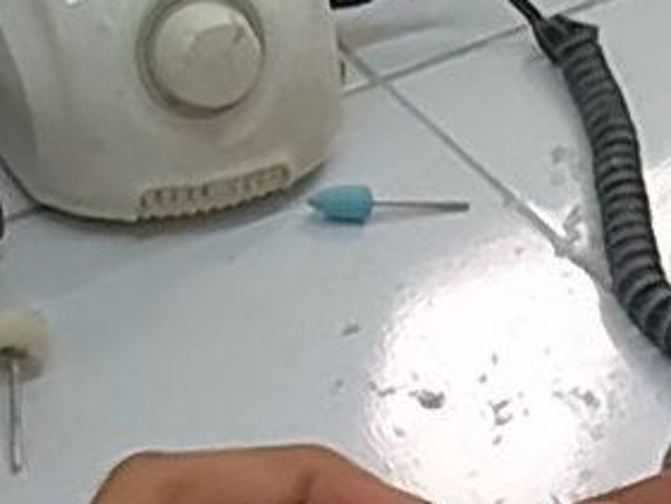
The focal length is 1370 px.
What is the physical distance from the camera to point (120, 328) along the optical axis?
1.218ft

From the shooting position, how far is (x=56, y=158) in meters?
0.384

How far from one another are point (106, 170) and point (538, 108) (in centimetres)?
15.7

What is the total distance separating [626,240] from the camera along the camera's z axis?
405mm

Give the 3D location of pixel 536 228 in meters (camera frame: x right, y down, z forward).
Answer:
(0.061, -0.007, 0.422)

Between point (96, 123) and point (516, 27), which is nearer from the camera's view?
point (96, 123)

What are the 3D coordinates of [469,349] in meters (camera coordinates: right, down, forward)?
(0.037, 0.027, 0.382)

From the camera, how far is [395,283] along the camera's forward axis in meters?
0.399

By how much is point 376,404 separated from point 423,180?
92 millimetres

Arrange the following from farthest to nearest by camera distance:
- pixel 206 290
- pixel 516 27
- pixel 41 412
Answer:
pixel 516 27 → pixel 206 290 → pixel 41 412

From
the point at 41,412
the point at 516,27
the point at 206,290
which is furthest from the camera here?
the point at 516,27

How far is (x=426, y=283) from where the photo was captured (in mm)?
400

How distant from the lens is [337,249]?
406mm

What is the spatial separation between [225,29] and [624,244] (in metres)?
0.133

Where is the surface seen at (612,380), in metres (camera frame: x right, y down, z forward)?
(0.075, 0.035, 0.381)

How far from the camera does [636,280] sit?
0.396m

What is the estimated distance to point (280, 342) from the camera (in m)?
0.377

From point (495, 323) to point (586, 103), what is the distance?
0.341 ft

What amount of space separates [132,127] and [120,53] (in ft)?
0.068

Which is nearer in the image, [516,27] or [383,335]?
[383,335]

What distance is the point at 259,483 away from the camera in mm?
237

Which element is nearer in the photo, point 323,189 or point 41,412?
point 41,412

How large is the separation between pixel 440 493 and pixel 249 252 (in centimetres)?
9.4
